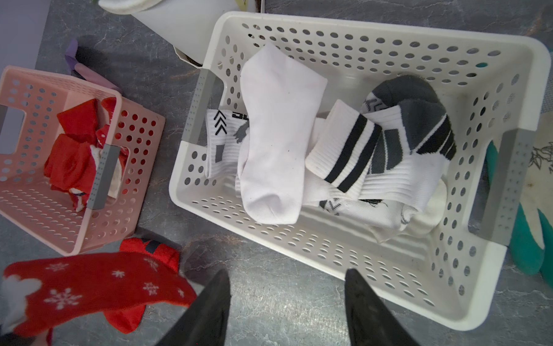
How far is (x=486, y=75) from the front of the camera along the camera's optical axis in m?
0.178

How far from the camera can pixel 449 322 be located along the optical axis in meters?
0.147

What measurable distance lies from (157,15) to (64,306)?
0.830ft

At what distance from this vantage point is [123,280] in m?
0.226

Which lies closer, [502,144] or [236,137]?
[502,144]

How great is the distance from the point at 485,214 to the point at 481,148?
59mm

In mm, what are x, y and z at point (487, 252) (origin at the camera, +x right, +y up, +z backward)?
(150, -53, -142)

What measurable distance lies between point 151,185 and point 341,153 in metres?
0.310

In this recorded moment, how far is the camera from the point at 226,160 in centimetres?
27.5

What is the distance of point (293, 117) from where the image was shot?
0.685 feet

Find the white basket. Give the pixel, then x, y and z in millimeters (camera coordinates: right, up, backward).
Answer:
[513, 64], at (191, 81, -154)

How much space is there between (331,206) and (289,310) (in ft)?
0.464

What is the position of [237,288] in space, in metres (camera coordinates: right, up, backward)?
(-0.052, -0.146, -0.291)

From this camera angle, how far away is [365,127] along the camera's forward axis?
18.9cm

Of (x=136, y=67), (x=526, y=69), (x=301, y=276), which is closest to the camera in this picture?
(x=526, y=69)

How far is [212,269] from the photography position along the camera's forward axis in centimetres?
30.4

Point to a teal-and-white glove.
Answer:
(551, 208)

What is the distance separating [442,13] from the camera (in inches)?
9.07

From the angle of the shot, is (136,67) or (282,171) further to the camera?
(136,67)
